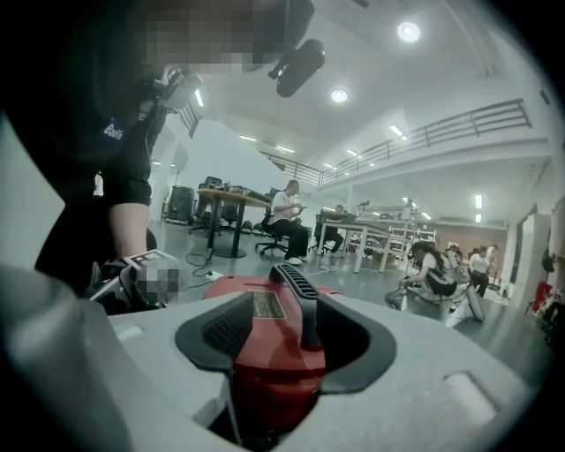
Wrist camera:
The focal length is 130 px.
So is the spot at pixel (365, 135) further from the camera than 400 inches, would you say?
no
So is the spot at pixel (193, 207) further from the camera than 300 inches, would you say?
no
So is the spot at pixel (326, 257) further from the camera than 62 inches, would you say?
yes
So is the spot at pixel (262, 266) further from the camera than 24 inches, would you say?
yes
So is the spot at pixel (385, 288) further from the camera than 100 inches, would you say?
no
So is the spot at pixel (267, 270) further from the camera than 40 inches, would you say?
yes
